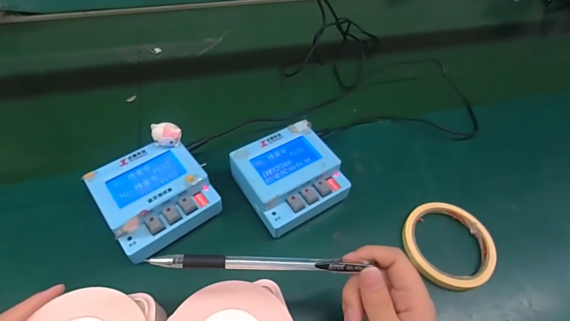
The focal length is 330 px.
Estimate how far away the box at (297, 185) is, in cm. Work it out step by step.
Edge pixels: (250, 203), (335, 154)
Actual size parallel to the image plane ~ 11.1 cm
Size in pixels = sqrt((335 - 250)**2 + (203 - 154)**2) = 98 px
Distance from the camera = focal length * actual size / size in pixels = 330 * 11.1 / 98 = 37.4 cm
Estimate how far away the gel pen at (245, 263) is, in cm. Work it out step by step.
Edge pixels: (145, 260), (366, 267)
Actual size parallel to the image plane ~ 15.4 cm
Size in pixels = sqrt((366 - 145)**2 + (267 - 260)**2) = 221 px
Distance from the camera = focal length * actual size / size in pixels = 330 * 15.4 / 221 = 23.0 cm
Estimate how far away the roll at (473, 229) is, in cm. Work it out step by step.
Edge pixels: (403, 244), (495, 244)
Actual size parallel to the image plane ~ 9.8 cm
Size in pixels = 495 - 403 = 92 px
Distance from the camera = focal length * actual size / size in pixels = 330 * 9.8 / 92 = 35.2 cm
